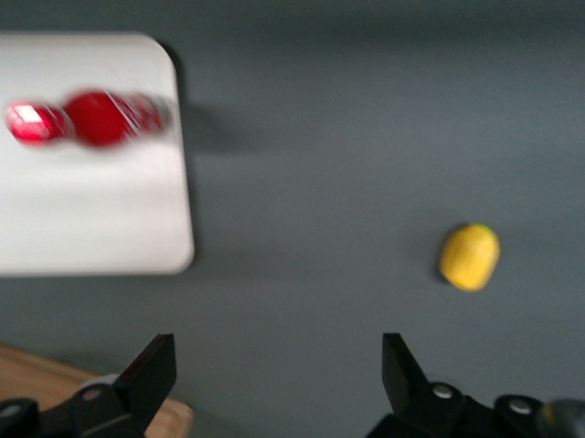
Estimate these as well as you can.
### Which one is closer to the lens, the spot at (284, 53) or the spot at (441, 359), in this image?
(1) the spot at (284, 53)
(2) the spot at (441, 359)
(1) the spot at (284, 53)

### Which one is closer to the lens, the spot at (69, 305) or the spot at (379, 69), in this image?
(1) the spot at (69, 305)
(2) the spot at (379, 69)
(2) the spot at (379, 69)

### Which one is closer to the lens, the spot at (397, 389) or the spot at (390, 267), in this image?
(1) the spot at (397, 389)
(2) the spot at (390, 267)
(1) the spot at (397, 389)

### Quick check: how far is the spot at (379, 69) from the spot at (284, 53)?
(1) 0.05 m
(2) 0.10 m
(2) 0.10 m

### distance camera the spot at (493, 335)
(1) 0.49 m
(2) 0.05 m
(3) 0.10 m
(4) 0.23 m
(1) 0.49 m

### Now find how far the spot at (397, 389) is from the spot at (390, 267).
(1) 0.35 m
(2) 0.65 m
(1) 0.35 m

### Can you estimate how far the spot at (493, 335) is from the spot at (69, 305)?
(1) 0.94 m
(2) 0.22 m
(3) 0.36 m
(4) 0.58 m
(4) 0.58 m

